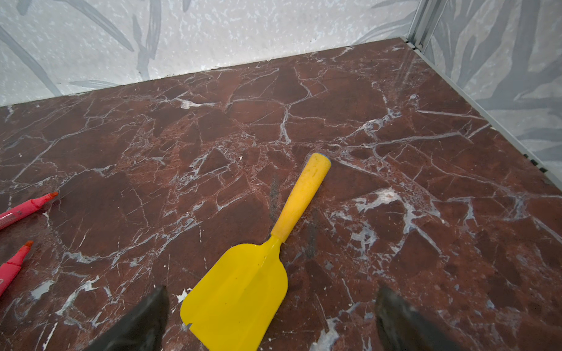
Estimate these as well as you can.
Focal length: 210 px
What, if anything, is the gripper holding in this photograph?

Nothing.

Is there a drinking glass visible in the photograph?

No, there is not.

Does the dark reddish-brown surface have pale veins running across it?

Yes, pale veins run across the dark reddish-brown surface.

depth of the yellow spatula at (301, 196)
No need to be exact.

222 millimetres

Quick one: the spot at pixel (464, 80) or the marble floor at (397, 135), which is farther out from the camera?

the spot at pixel (464, 80)

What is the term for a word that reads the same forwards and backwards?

A word that reads the same forwards and backwards is called a palindrome.

